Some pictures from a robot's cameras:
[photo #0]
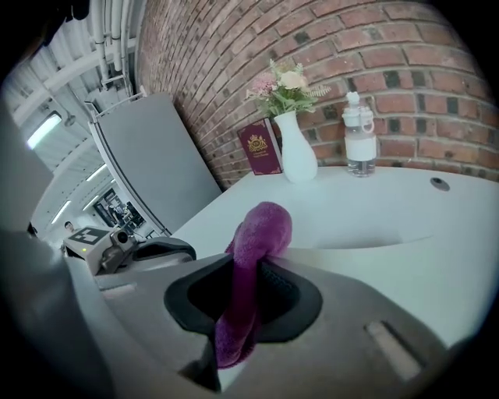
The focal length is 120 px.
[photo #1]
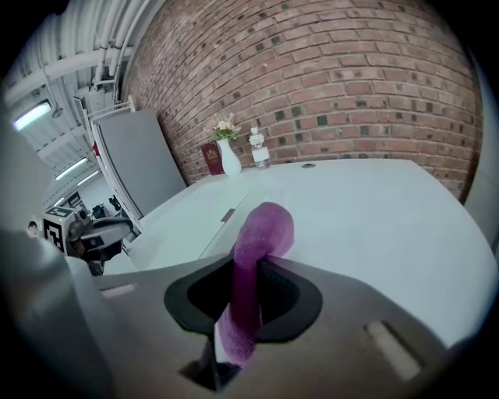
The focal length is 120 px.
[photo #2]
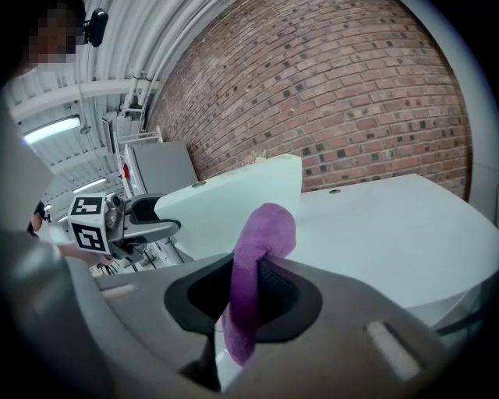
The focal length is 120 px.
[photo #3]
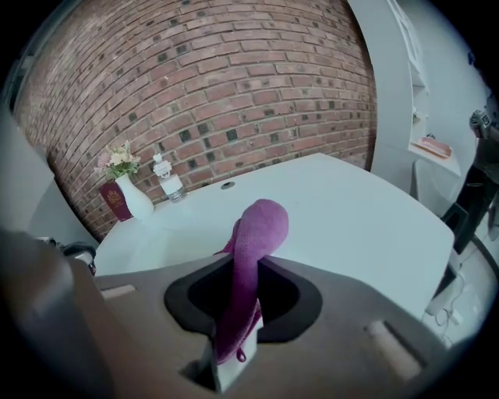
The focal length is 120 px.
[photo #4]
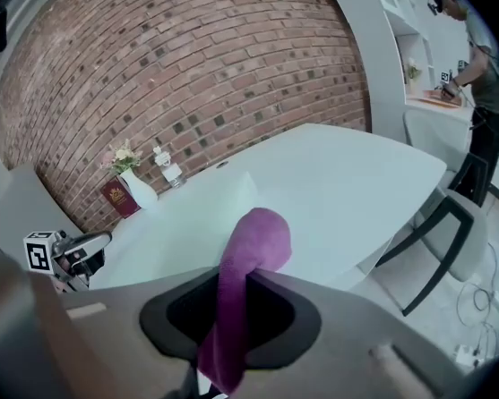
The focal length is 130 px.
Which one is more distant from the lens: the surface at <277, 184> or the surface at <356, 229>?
surface at <277, 184>
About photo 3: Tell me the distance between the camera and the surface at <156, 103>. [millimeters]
320
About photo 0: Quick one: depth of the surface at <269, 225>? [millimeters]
105
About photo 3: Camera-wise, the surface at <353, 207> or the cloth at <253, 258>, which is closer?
cloth at <253, 258>
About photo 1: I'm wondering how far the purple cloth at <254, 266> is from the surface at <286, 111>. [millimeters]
595
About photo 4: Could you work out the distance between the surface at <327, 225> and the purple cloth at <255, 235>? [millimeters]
138
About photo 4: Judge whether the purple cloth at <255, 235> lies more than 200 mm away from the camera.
Nope.
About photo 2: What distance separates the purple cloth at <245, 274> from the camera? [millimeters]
84
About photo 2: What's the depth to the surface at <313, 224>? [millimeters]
357
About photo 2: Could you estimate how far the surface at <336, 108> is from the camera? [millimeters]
427
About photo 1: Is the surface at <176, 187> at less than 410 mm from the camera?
Nope.
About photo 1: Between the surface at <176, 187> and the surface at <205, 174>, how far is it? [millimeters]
332
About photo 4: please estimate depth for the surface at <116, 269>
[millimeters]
269
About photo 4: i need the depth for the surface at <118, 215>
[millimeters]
615
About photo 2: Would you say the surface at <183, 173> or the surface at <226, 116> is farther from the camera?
surface at <183, 173>
